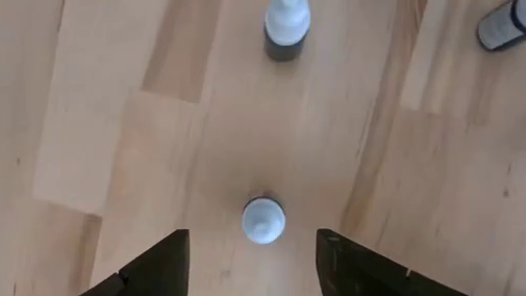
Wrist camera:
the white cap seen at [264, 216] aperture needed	17 millimetres.
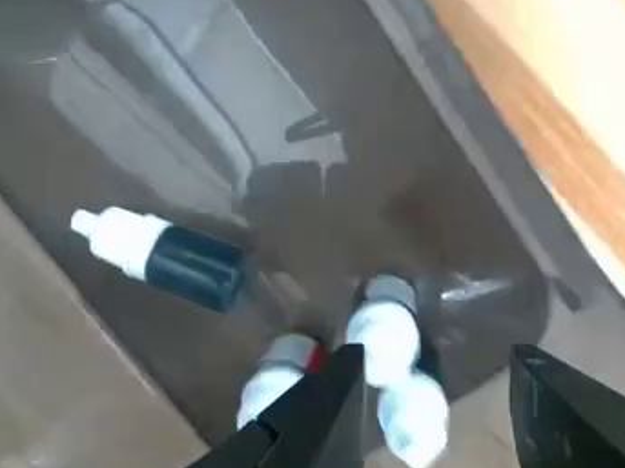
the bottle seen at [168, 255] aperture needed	17 millimetres.
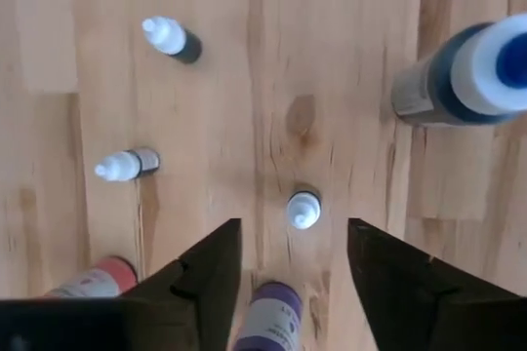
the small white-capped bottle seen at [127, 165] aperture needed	17 millimetres.
